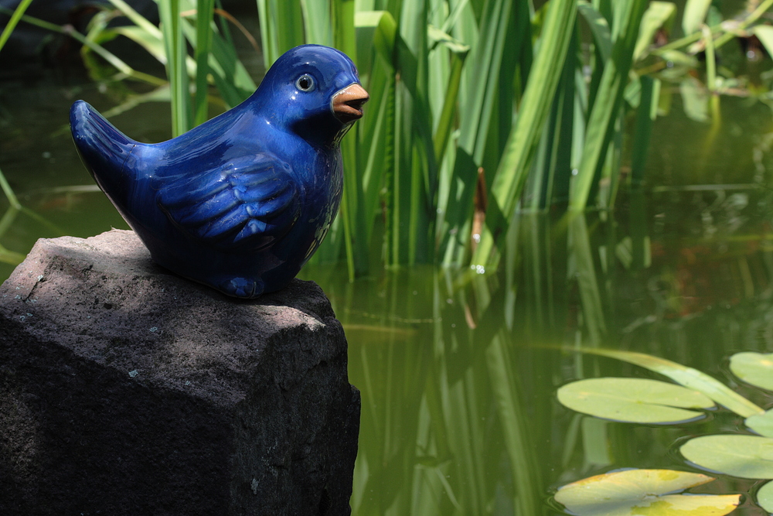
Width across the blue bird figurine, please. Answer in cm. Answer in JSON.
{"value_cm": 12.0}
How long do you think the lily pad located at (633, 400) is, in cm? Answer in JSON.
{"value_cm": 13.0}
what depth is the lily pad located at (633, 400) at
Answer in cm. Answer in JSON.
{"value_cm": 100.0}
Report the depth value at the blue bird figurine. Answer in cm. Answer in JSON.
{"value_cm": 78.1}
